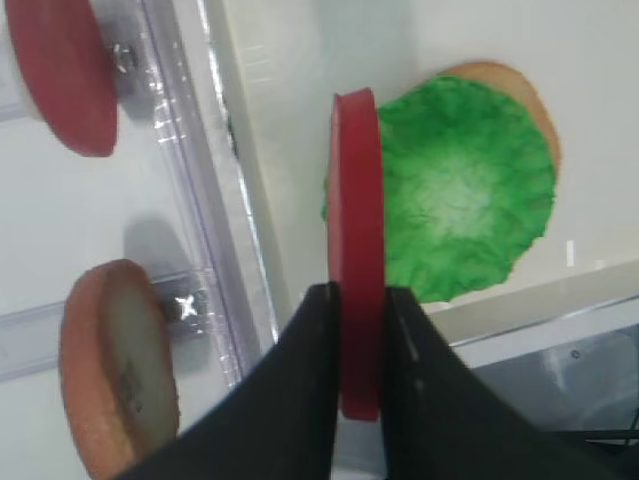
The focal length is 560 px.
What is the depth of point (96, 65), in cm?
23.3
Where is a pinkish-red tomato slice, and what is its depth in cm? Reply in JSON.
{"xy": [359, 275], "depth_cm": 10.5}
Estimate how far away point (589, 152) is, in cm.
32.1
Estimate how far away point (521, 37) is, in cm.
29.2
